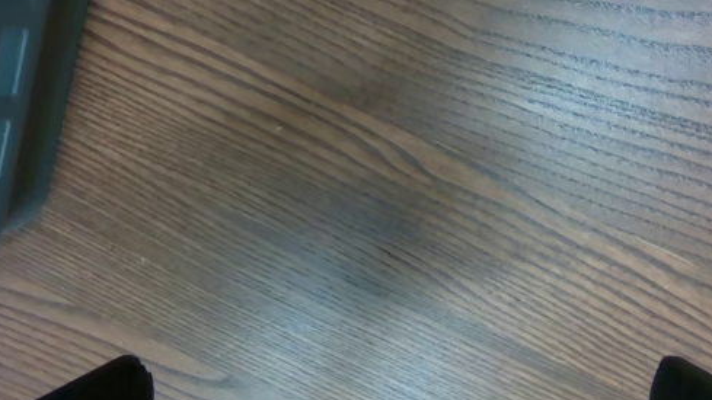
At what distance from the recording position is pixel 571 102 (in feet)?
0.660

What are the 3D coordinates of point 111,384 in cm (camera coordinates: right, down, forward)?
(-4.5, 3.4, 8.9)

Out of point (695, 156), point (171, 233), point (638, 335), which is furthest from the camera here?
point (171, 233)

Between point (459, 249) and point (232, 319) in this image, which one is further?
point (232, 319)

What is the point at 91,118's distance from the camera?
244 mm

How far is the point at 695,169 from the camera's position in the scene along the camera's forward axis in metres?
0.198

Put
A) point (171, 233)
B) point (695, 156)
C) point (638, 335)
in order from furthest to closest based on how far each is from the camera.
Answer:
point (171, 233) > point (638, 335) > point (695, 156)

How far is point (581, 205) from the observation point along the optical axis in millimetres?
210

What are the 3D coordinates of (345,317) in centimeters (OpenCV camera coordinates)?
(-0.5, 6.1, 24.4)

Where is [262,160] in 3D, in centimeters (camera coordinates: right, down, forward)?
(-4.4, -1.9, 23.2)

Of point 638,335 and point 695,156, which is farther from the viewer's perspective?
point 638,335

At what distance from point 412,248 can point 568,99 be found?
98 mm

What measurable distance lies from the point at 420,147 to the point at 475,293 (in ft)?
0.251

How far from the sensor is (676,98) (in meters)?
0.193

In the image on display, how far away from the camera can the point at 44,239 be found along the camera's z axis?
26.6 cm

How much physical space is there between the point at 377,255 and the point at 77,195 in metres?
0.159

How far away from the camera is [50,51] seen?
21.7 centimetres

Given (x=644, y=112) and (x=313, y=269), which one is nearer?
(x=644, y=112)

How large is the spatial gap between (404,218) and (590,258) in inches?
3.55

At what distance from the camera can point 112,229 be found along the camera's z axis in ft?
0.841

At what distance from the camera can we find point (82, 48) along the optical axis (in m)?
0.236

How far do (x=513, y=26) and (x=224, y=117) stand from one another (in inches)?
5.40

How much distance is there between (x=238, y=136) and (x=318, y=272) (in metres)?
0.077
